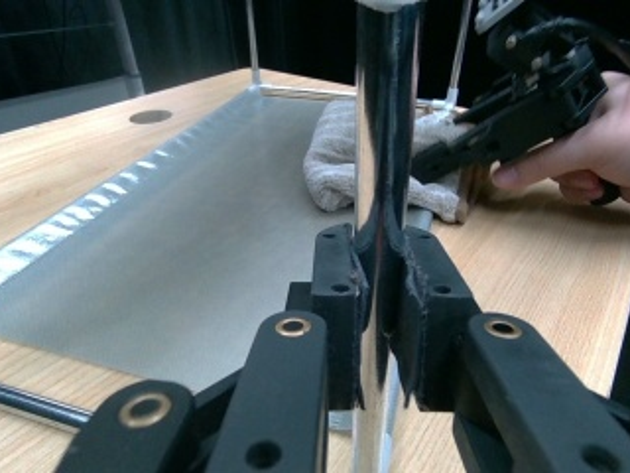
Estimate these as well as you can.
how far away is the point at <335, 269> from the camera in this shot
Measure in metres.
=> 0.087 metres
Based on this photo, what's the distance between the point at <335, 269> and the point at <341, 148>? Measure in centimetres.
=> 26.6 centimetres
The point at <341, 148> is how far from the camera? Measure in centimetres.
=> 34.1 centimetres
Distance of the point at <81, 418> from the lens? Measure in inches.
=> 7.6 inches
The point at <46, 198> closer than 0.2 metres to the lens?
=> no
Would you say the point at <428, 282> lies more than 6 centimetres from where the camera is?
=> yes
